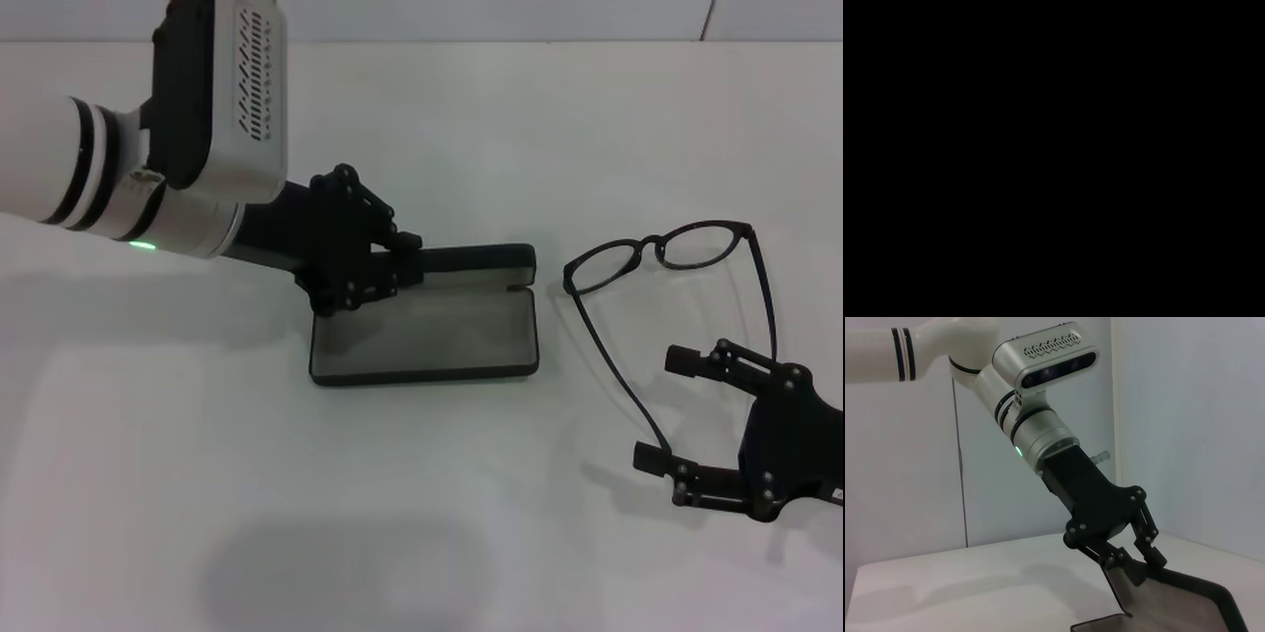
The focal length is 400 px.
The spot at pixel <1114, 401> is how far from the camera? approximately 92.2 cm
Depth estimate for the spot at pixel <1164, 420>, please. approximately 78.7 cm
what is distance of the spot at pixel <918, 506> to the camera approximately 75.7 cm
